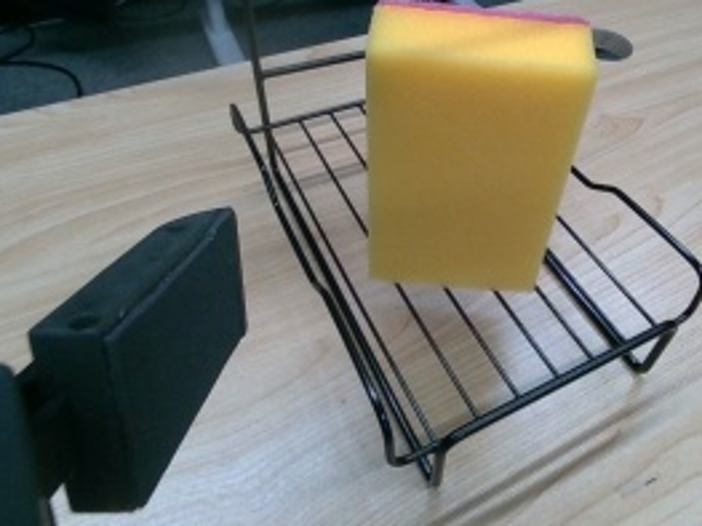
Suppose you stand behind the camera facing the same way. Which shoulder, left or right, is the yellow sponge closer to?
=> right
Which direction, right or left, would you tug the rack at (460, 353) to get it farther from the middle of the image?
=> right
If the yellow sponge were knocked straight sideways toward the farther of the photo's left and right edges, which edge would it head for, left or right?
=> left
